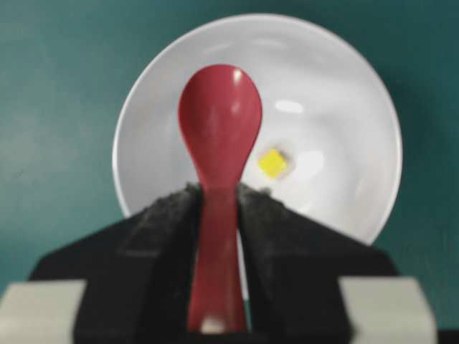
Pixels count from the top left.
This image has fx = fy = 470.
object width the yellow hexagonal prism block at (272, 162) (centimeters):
2
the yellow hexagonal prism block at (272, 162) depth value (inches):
12
